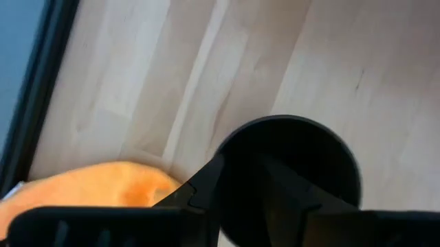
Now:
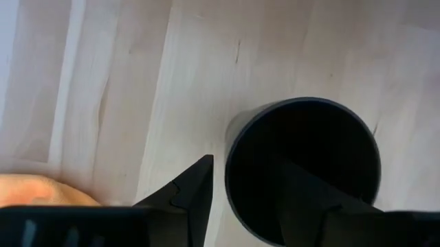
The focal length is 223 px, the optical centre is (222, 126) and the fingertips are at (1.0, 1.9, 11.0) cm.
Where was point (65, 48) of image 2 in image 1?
[197, 56]
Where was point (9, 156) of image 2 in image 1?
[132, 146]
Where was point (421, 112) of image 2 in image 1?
out of view
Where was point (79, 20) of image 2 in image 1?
[213, 34]
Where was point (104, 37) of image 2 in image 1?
[233, 52]
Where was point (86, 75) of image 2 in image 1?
[211, 83]
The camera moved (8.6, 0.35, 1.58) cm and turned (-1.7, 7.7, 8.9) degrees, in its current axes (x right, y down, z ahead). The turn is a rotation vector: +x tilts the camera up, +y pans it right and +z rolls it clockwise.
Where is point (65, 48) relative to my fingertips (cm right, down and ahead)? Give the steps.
In image 1: (197, 56)
Lens distortion: small
Without the rotation = (197, 56) rotated by (1.7, -7.7, -8.9) degrees = (154, 54)
Parallax in x = 154 − 65 = 89 px
Pixels from centre = 154 − 222 = -68 px
Depth = (focal length × move right − pixels from centre × move ahead) ÷ parallax = (223 × 8.6 − (-68) × 1.58) ÷ 89 = (1917.8 − (-107.44)) ÷ 89 = 2025.24 ÷ 89 = 22.8 cm
Right of the camera ≈ -16.2 cm
Down from the camera ≈ -8.1 cm
Offset = (right, down, depth) − fingertips = (-16.2, -8.1, 22.8) − (1.0, 1.9, 11.0) = (-17.2, -10.0, 11.8) cm
Between the fingers? no
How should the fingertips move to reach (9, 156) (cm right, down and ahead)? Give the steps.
In image 1: (132, 146)
Lens distortion: small
Without the rotation = (132, 146) rotated by (1.7, -7.7, -8.9) degrees = (99, 157)
Parallax in x = 99 − 9 = 90 px
Pixels from centre = 99 − 222 = -123 px
Depth = (focal length × move right − pixels from centre × move ahead) ÷ parallax = (223 × 8.6 − (-123) × 1.58) ÷ 90 = (1917.8 − (-194.34)) ÷ 90 = 2112.14 ÷ 90 = 23.5 cm
Right of the camera ≈ -22.7 cm
Down from the camera ≈ 3.2 cm
Offset = (right, down, depth) − fingertips = (-22.7, 3.2, 23.5) − (1.0, 1.9, 11.0) = (-23.7, 1.3, 12.5) cm
Between the fingers? no
